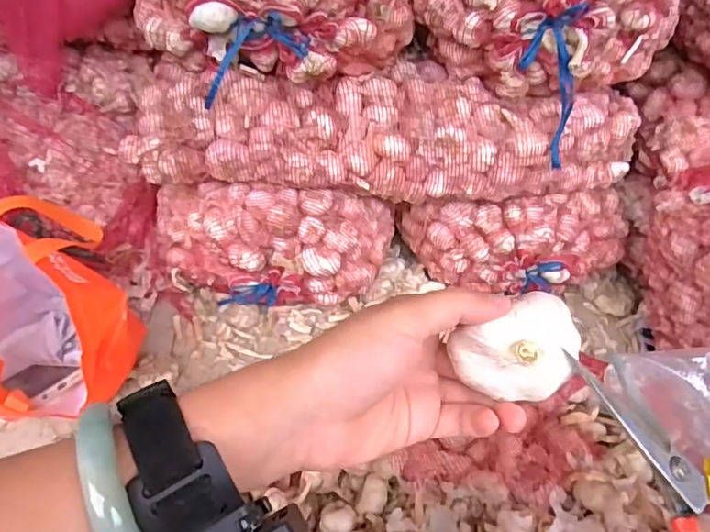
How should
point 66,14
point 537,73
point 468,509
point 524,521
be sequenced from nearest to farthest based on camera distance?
point 524,521 < point 468,509 < point 537,73 < point 66,14

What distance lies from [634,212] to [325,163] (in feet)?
1.888

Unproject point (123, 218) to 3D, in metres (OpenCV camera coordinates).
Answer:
(-0.381, -0.078, 0.880)

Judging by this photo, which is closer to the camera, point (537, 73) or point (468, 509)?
point (468, 509)

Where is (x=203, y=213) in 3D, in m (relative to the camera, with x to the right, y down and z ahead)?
(-0.223, -0.078, 0.786)

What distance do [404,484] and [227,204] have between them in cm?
45.2

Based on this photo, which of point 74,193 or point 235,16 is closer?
point 235,16

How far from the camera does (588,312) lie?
973 millimetres

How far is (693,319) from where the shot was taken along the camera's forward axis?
0.757m

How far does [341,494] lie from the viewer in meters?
0.703

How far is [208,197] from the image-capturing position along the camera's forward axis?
31.25 inches

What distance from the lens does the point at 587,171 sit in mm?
824

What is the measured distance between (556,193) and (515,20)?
0.278m

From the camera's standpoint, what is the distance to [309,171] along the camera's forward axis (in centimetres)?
74.8

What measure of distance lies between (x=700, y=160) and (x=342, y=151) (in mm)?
572

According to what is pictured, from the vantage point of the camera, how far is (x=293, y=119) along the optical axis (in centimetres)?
73.0

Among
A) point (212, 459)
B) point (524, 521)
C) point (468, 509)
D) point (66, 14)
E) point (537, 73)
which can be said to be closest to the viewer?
point (212, 459)

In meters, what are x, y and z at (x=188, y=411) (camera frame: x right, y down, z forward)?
(-0.068, 0.059, 0.218)

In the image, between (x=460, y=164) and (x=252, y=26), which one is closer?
(x=252, y=26)

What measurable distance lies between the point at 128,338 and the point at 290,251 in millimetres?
261

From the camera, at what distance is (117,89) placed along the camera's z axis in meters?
0.977

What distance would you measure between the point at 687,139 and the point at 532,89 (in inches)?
10.98

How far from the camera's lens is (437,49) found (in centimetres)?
78.5
